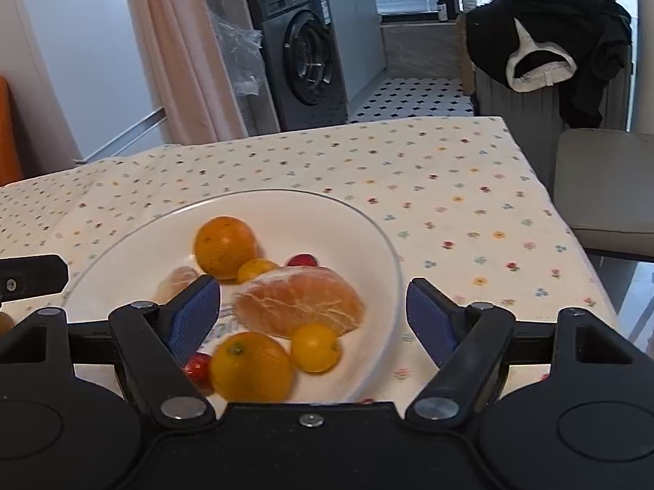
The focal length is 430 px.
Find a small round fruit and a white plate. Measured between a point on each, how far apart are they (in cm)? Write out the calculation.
Small round fruit: at (316, 350), depth ~ 19.3 cm
White plate: at (290, 223), depth ~ 28.2 cm
Offset in the image plane ~ 5.5 cm
Depth offset = 28.2 - 19.3 = 8.9 cm
Straight-line distance = sqrt(offset in the image plane**2 + depth offset**2) = sqrt(5.5**2 + 8.9**2) = 10.5 cm
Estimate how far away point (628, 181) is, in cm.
71.7
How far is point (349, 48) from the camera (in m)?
2.24
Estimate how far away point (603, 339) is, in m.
0.07
